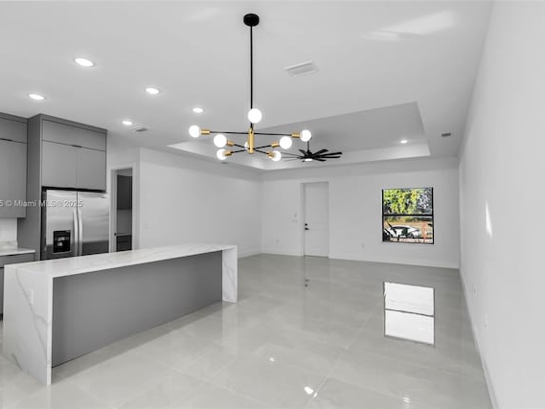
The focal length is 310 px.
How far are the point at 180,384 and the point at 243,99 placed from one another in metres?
2.98

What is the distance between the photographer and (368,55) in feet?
8.77

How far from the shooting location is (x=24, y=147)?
428 cm

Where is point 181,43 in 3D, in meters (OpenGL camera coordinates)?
(-0.74, 1.30, -2.48)

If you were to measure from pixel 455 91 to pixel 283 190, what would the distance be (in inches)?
259

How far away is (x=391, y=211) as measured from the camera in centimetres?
810

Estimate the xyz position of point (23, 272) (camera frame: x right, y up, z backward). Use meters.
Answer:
(-2.12, -0.58, -2.59)

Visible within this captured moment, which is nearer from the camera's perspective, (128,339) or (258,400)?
(258,400)

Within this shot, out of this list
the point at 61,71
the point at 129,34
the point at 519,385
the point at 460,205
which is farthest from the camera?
the point at 460,205

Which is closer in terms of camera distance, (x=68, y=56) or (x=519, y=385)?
(x=519, y=385)

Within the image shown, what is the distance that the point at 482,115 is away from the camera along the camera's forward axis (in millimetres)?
2635

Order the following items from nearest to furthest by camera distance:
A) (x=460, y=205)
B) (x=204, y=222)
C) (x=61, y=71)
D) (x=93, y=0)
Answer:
(x=93, y=0) → (x=61, y=71) → (x=460, y=205) → (x=204, y=222)

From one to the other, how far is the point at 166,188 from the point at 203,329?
153 inches

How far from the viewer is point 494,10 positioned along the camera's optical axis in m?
1.99

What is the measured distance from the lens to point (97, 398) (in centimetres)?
219

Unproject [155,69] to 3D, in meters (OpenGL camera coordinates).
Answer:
(-1.12, 1.29, -2.93)

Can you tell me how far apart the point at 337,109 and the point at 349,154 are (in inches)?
165

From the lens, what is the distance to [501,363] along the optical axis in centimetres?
193

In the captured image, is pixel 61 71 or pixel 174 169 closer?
pixel 61 71

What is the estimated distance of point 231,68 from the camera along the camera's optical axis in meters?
2.91

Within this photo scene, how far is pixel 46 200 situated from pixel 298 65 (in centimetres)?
377

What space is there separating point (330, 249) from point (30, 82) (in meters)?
7.55

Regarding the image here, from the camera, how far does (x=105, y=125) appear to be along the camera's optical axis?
185 inches
